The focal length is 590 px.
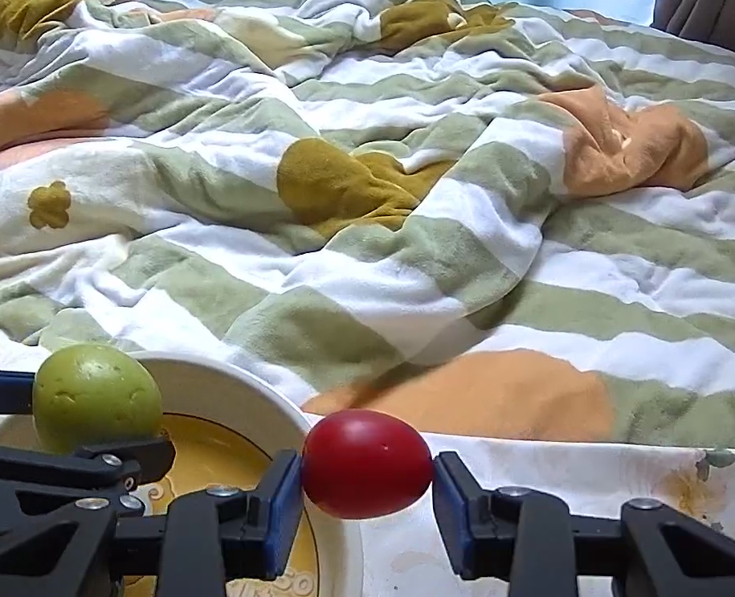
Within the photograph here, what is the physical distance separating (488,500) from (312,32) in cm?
90.6

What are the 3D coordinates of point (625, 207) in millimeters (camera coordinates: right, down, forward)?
(293, -105, 633)

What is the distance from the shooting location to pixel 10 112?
74.3 centimetres

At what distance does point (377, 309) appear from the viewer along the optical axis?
18.55 inches

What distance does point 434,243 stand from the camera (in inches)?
20.06

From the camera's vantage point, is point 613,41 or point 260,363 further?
point 613,41

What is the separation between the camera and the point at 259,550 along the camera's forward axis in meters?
0.093

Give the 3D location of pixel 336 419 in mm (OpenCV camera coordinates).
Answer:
(-7, 28, 140)

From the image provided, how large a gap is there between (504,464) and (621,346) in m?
0.260

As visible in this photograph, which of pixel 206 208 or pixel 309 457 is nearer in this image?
pixel 309 457

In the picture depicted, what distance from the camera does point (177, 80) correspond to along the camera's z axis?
784mm

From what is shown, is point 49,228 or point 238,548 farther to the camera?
point 49,228

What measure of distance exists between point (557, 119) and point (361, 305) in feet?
1.179

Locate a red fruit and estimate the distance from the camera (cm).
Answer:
(369, 464), 13.1 cm

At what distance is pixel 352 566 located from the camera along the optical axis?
0.197m

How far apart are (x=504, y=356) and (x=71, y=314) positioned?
431 millimetres

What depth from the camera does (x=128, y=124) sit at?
0.771 meters

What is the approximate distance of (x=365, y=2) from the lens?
36.77 inches
